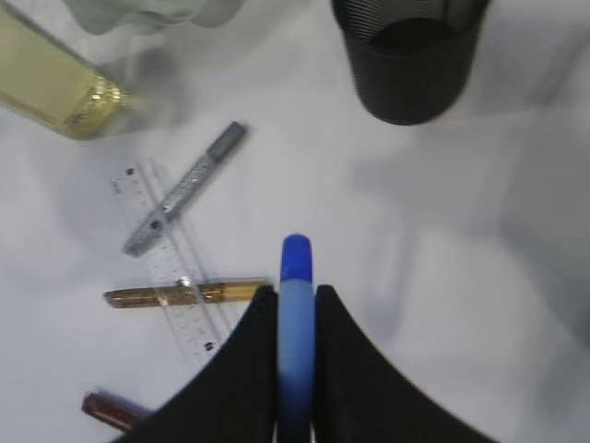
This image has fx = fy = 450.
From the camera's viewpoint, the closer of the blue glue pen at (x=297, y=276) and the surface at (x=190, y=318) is the blue glue pen at (x=297, y=276).
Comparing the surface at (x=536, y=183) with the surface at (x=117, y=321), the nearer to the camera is the surface at (x=536, y=183).
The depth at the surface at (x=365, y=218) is 32 centimeters.
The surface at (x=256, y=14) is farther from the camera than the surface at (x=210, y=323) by 6 centimeters.
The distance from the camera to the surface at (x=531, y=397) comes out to 27 centimeters.
